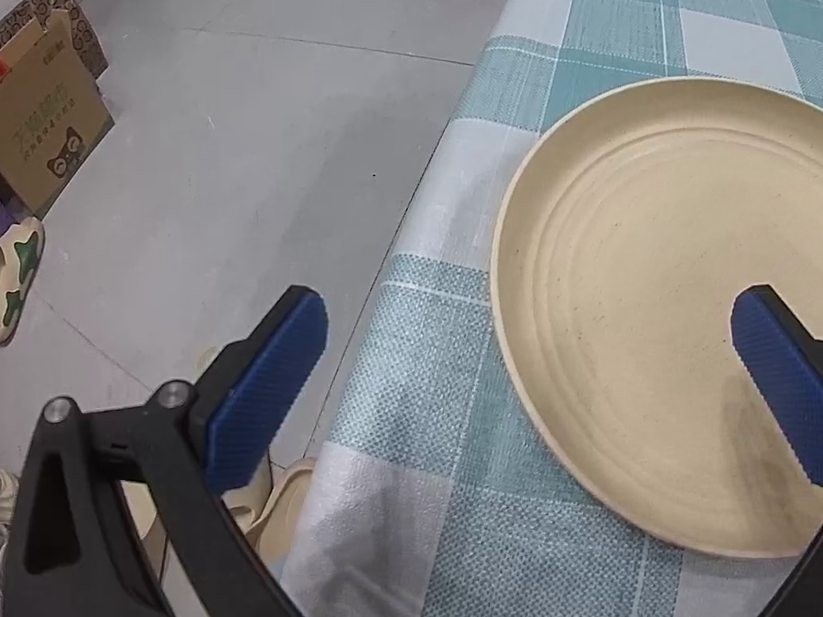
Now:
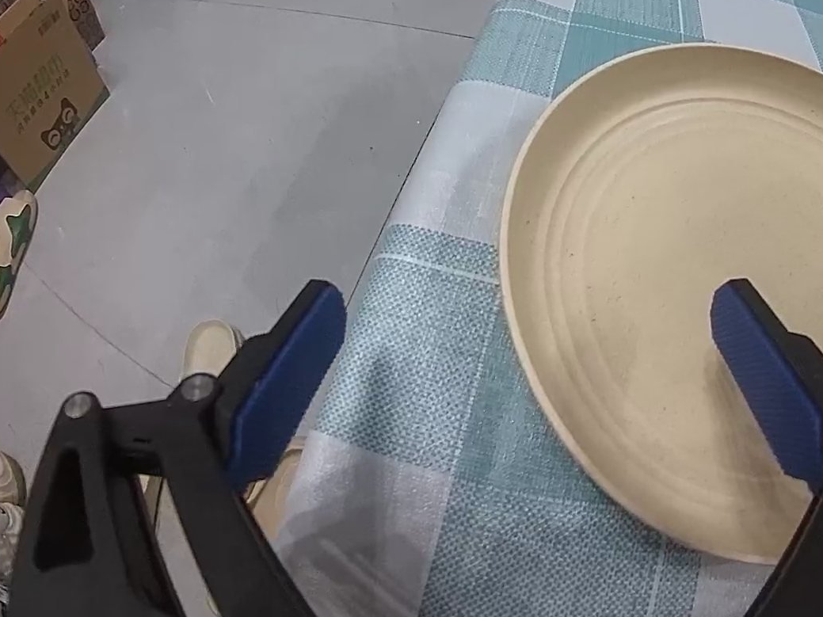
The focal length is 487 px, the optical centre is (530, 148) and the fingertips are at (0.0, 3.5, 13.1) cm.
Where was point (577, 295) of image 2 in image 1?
[564, 316]
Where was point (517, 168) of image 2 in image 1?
[507, 201]
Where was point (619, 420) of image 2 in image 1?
[605, 428]
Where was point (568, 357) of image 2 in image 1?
[555, 372]
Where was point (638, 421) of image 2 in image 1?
[623, 430]
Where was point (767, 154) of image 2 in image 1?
[747, 180]
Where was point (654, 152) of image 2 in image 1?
[638, 181]
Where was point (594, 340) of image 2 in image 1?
[580, 356]
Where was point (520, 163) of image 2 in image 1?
[509, 197]
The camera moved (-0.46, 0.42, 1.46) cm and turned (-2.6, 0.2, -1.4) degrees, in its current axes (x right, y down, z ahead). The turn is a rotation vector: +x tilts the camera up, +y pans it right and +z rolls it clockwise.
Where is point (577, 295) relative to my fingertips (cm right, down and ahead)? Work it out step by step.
In image 1: (564, 316)
Lens distortion: small
Corrected for the turn = (564, 316) rotated by (2.6, -0.2, 1.4) degrees = (558, 292)
Shift in x = 558 - 577 = -19 px
Pixels from centre = 558 - 530 = 28 px
Depth = (focal length * move right - pixels from centre * move ahead) / shift = (487 * (-0.46) - 28 * 1.46) / (-19) = (-224.02 - 40.88) / (-19) = -264.9 / (-19) = 13.9 cm
Right of the camera ~ 1.4 cm
Down from the camera ~ 4.4 cm
From the fingertips = (right, down, depth) - fingertips = (1.4, 4.4, 13.9) - (0.0, 3.5, 13.1) = (1.4, 0.9, 0.8) cm
Would closing now pinch that exact spot? maybe
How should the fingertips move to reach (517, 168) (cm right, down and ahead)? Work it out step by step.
In image 1: (507, 201)
Lens distortion: small
Corrected for the turn = (507, 201) rotated by (2.6, -0.2, 1.4) degrees = (504, 178)
Shift in x = 504 - 517 = -13 px
Pixels from centre = 504 - 530 = -26 px
Depth = (focal length * move right - pixels from centre * move ahead) / shift = (487 * (-0.46) - (-26) * 1.46) / (-13) = (-224.02 - (-37.96)) / (-13) = -186.06 / (-13) = 14.3 cm
Right of the camera = (x - centre x) * depth / focal length = (517 - 530) * 14.3 / 487 = -0.4 cm
Down from the camera = (y - centre y) * depth / focal length = (168 - 148) * 14.3 / 487 = 0.6 cm
From the fingertips = (right, down, depth) - fingertips = (-0.4, 0.6, 14.3) - (0.0, 3.5, 13.1) = (-0.4, -2.9, 1.2) cm
Would closing now pinch that exact spot? no
